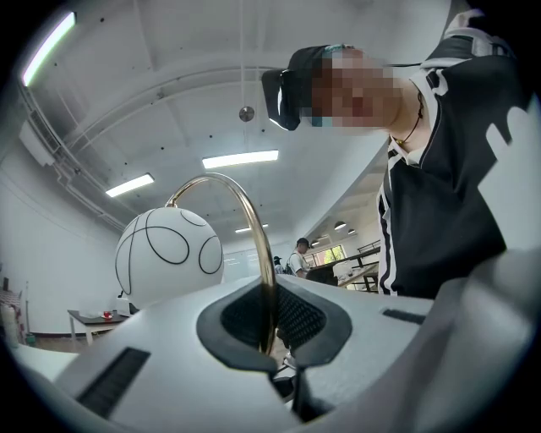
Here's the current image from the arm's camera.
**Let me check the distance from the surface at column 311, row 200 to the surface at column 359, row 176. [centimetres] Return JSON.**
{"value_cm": 213.3}

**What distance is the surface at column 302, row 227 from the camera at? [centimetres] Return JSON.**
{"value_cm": 484.9}

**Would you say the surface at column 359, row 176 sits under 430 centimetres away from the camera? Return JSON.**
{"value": true}

